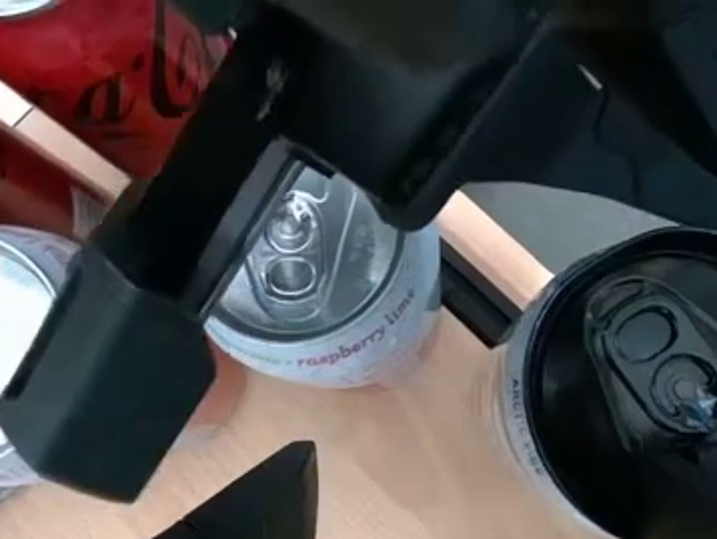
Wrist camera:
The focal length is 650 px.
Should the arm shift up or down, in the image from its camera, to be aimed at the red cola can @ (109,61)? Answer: Up.
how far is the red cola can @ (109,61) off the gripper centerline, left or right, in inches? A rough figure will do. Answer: Left: 4 inches.
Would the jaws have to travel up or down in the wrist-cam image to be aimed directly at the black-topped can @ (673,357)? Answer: Up.
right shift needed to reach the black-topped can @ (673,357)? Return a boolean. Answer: True
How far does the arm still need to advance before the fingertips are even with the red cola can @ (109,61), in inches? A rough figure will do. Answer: About 4 inches.
